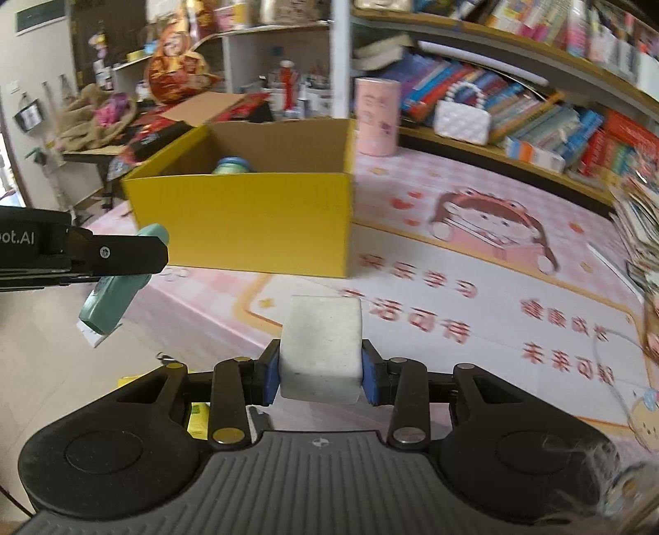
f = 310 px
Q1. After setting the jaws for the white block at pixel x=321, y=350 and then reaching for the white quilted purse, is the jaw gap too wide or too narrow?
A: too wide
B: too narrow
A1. B

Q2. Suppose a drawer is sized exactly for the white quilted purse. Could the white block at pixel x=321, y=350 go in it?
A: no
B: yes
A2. B

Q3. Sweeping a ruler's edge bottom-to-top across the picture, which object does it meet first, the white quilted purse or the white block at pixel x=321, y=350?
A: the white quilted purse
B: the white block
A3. B

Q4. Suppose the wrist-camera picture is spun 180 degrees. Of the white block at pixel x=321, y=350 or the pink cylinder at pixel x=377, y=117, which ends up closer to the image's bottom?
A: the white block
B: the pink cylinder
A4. B

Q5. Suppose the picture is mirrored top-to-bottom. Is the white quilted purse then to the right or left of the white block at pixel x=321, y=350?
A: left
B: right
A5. B

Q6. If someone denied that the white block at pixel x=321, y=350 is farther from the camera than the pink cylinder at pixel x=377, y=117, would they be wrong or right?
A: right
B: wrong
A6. A

